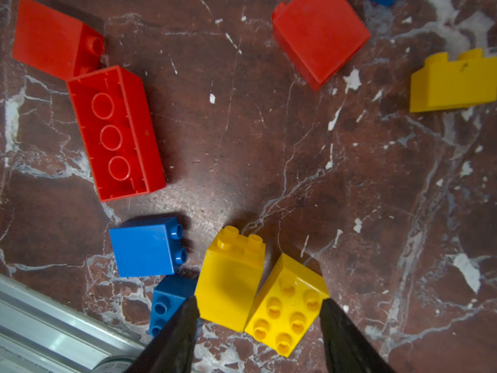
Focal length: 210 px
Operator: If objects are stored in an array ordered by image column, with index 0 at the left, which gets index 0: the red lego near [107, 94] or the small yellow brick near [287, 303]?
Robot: the red lego
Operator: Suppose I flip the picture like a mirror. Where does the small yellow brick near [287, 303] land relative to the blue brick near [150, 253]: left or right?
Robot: left
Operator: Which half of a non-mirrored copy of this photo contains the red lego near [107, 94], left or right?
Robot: left
